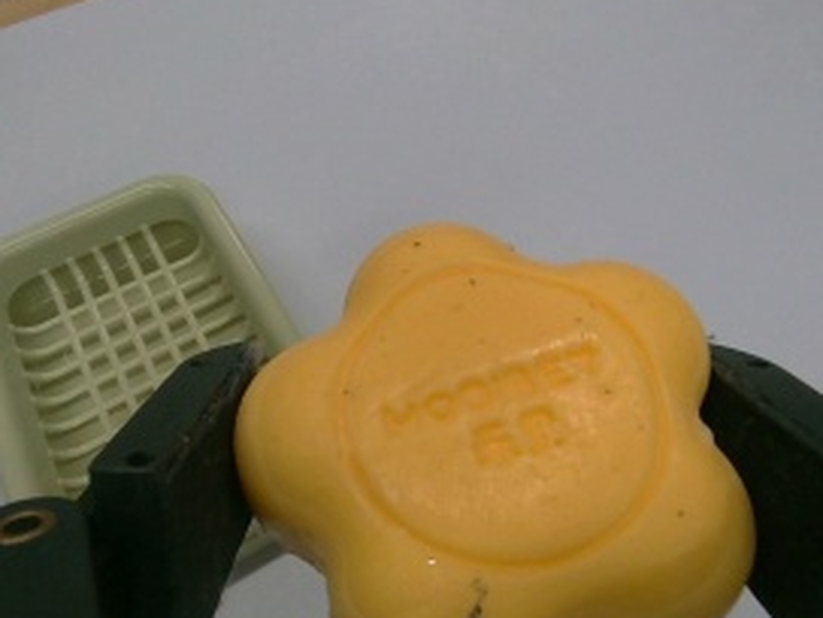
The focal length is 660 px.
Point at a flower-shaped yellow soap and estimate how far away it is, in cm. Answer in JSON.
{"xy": [485, 468], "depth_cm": 7.0}
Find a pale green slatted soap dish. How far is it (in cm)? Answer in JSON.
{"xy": [125, 286], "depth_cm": 21.7}
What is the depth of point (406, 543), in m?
0.067
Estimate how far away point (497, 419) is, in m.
0.072
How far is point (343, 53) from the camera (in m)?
0.300
